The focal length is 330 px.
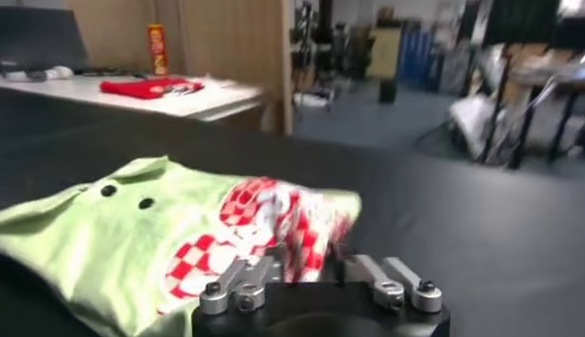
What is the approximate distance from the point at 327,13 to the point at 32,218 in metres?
7.93

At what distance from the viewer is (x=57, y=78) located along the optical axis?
1262mm

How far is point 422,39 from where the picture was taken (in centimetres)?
688.6

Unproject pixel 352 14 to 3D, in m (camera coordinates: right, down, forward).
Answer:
(1.309, -3.380, 7.146)

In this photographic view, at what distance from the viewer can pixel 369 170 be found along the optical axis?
456 mm

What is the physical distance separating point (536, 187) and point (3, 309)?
0.55 m

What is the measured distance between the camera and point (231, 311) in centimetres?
14.4

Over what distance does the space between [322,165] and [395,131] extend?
3.26 m

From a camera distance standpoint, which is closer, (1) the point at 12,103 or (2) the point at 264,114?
(1) the point at 12,103

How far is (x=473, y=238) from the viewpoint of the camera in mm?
306

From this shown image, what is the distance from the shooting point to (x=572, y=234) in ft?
1.03

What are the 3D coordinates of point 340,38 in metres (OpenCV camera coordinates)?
(0.923, -2.497, 6.289)

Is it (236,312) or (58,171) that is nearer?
(236,312)

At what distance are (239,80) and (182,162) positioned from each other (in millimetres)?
1130

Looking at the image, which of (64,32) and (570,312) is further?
(64,32)

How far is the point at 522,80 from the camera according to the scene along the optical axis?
179.7cm

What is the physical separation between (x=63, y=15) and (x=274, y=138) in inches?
50.32

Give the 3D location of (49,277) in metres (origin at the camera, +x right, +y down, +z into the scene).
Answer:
(-0.166, 0.074, 0.218)

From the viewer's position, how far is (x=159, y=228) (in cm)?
25.4

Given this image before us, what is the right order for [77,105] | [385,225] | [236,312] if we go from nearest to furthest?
[236,312] → [385,225] → [77,105]

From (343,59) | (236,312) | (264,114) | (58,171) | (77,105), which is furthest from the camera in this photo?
(343,59)

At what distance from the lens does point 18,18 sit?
1215 millimetres

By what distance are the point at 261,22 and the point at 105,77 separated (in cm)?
70.5
